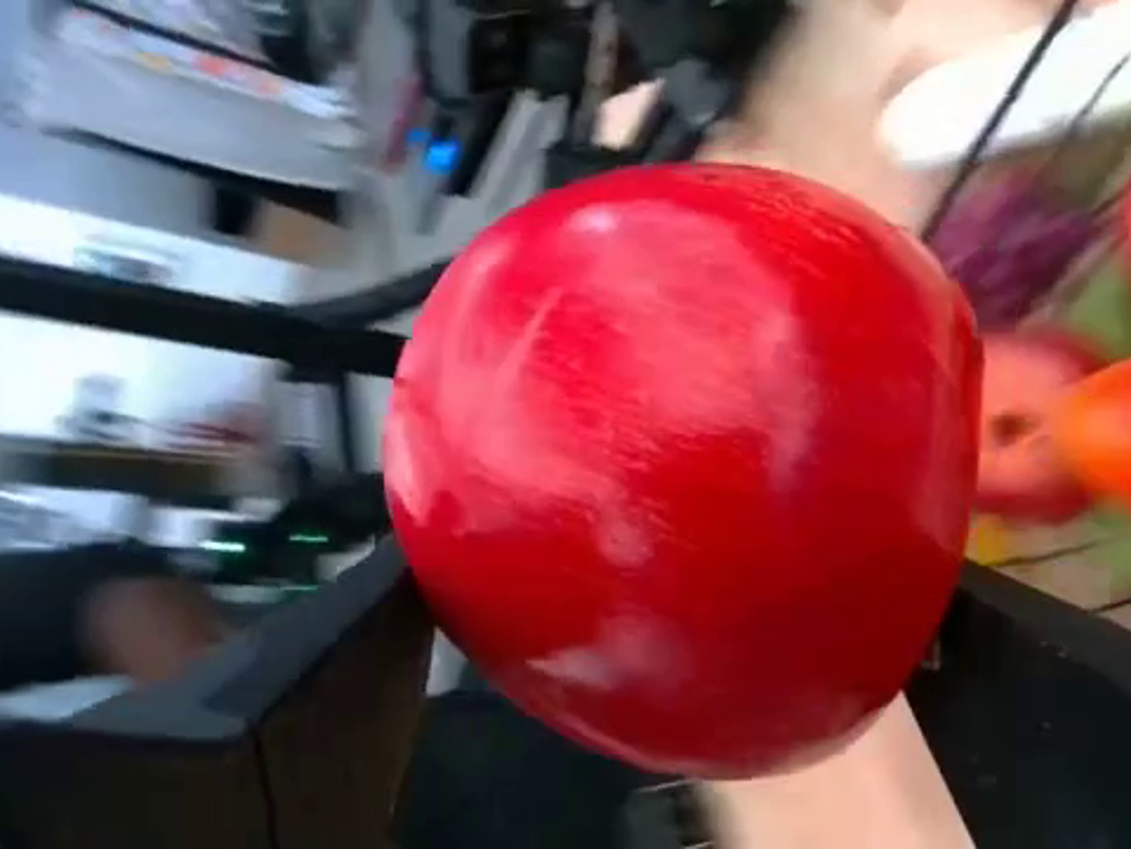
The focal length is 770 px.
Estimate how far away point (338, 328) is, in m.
0.66
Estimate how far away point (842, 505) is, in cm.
7.5
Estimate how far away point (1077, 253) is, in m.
0.36
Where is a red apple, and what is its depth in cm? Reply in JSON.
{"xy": [684, 461], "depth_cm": 7.5}
